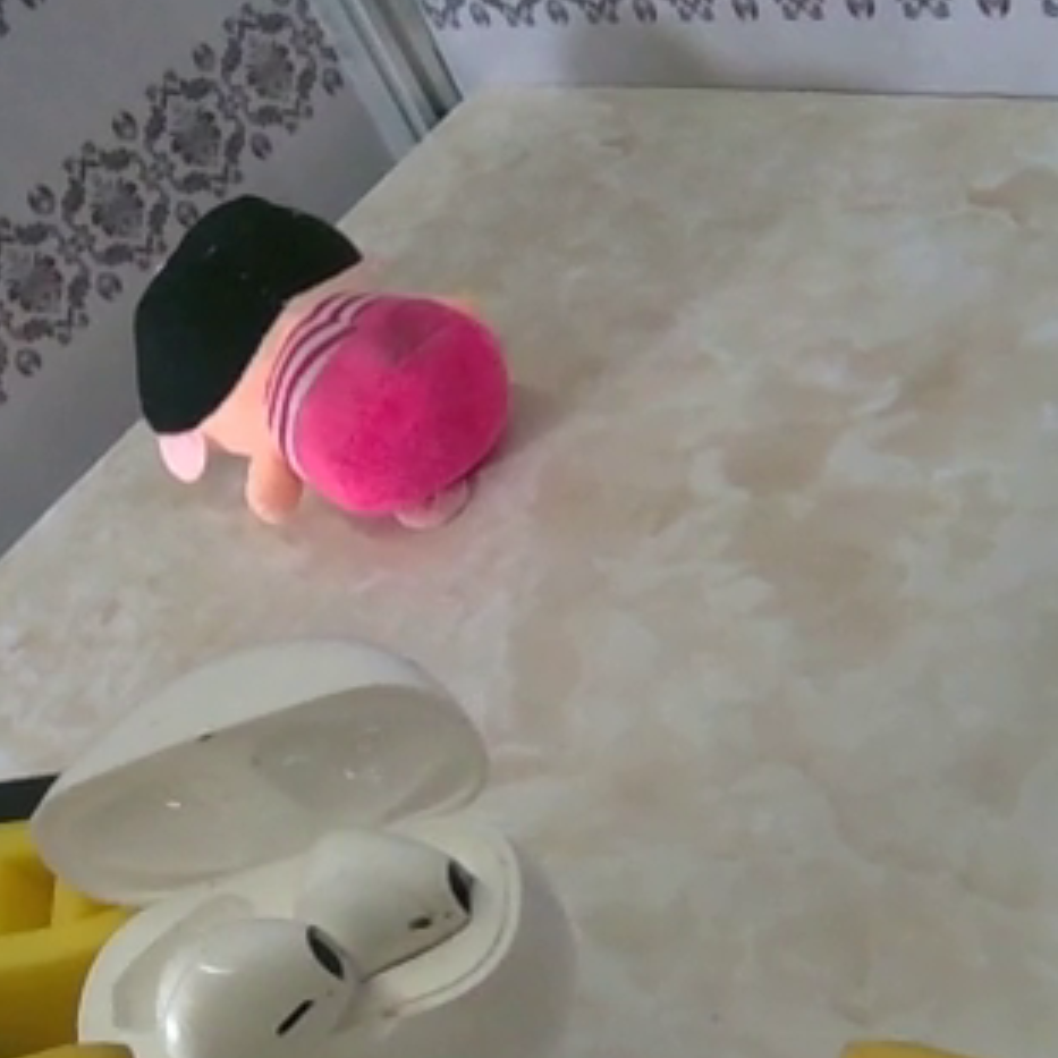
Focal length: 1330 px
### Which side of the pink soft toy would you tap to send it toward the middle of the picture, left or right?
a: right b: left
b

### If air were blown at the pink soft toy from the photo's middle outward, which way would the pink soft toy be pushed, right or left?
a: right b: left
b

### If this image were projected onto a see-through screen, is the white oval plastic charging case @ <270, 746> on the right or left for viewers behind the screen?
a: left b: right
b

